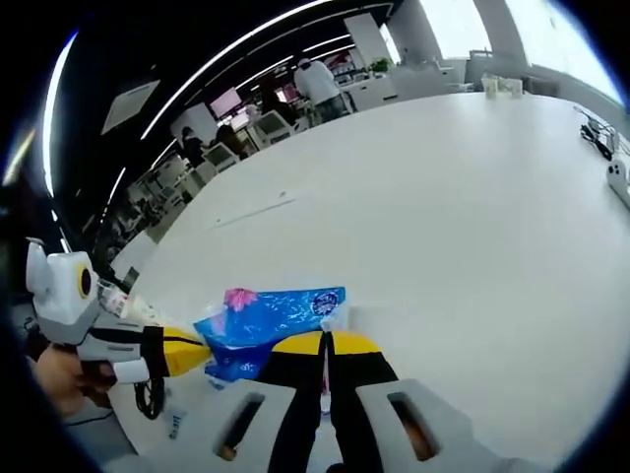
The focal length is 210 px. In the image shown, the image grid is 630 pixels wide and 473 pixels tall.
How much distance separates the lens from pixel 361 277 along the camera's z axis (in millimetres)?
203

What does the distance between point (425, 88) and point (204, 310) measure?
1.940 meters

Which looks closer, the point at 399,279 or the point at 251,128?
the point at 399,279

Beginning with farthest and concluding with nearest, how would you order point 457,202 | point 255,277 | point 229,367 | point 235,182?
point 235,182
point 255,277
point 457,202
point 229,367

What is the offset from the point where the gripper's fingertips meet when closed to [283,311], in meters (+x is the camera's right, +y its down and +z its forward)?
(-0.045, 0.005, 0.037)

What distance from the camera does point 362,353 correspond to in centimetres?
8.4

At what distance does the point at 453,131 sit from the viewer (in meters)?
0.344

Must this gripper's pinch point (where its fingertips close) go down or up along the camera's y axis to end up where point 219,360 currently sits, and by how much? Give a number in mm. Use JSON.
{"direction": "down", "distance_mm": 51}

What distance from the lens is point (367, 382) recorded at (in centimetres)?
6.4

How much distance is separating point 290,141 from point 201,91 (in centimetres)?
543.9

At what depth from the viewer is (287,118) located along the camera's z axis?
7.369 feet

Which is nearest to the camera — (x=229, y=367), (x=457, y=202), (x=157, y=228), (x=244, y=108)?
(x=229, y=367)

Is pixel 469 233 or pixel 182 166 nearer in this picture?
pixel 469 233

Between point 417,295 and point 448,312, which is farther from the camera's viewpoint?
point 417,295

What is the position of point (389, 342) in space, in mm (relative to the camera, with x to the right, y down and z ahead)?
(52, 82, 146)

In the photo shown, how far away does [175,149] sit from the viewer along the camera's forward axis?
14.215 ft

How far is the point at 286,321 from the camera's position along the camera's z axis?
0.157 metres

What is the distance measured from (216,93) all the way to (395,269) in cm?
618.7

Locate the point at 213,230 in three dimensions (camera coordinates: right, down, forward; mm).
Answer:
(-278, -25, 465)

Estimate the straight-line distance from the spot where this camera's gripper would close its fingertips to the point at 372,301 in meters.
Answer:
0.061

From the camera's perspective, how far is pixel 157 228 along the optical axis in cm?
419.5

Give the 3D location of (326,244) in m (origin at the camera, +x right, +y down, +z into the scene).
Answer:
(0.002, 0.006, 0.259)

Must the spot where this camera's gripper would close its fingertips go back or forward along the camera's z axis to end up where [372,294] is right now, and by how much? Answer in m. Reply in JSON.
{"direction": "forward", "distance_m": 0.057}

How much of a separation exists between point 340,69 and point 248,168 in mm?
4961

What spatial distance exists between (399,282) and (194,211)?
0.804 m

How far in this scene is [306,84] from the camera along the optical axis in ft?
6.373

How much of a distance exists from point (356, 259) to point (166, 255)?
626 millimetres
